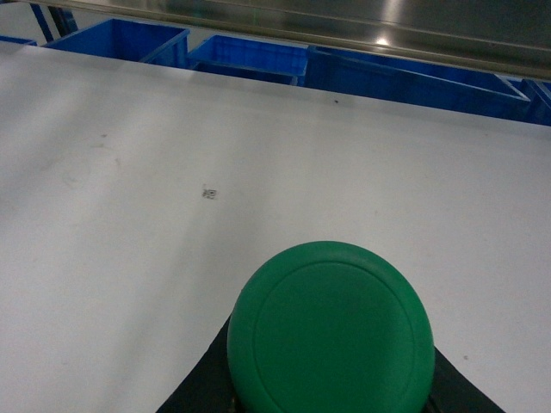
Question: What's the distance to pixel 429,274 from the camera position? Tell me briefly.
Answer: The range from the camera to pixel 429,274 is 12.3 in.

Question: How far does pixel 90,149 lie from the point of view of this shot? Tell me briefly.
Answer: Pixel 90,149 has a depth from the camera of 15.1 in.

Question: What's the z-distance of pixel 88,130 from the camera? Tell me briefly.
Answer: The range from the camera to pixel 88,130 is 16.0 in.

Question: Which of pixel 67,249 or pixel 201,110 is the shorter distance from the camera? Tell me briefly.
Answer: Of pixel 67,249 and pixel 201,110, nearest the camera position is pixel 67,249.

